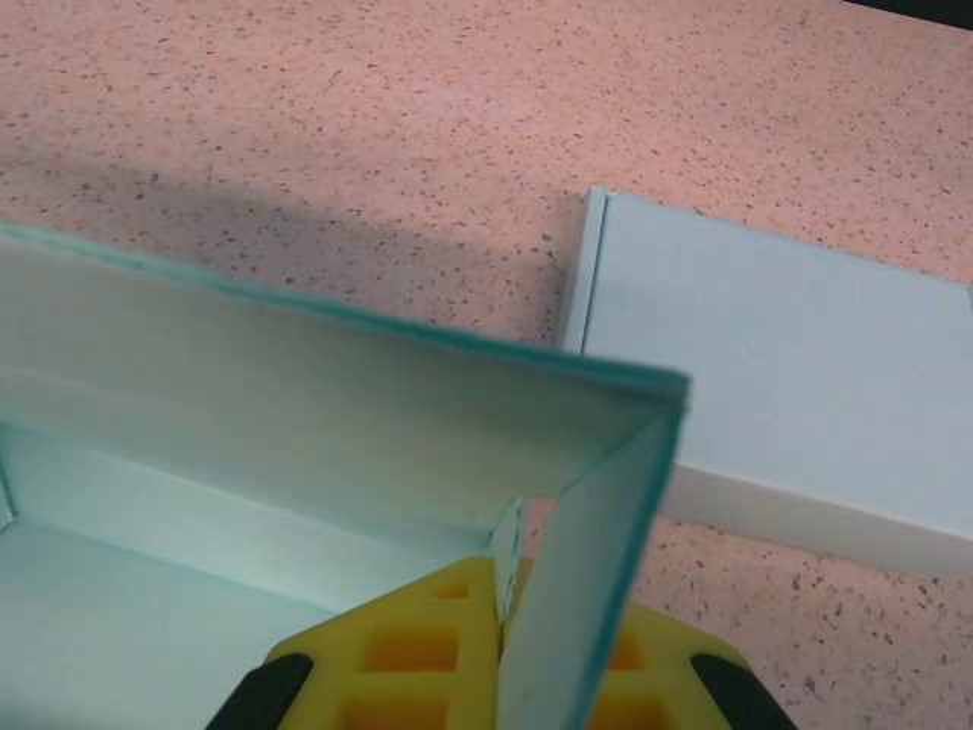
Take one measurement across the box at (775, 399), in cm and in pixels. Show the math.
Actual size ≈ 11.0 cm
Opposite edges: (740, 533), (816, 247)
Apparent size = sqrt((816 - 740)^2 + (533 - 247)^2) = 296 px
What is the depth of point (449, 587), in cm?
8.1
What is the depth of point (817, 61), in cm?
35.1
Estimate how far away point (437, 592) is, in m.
0.08
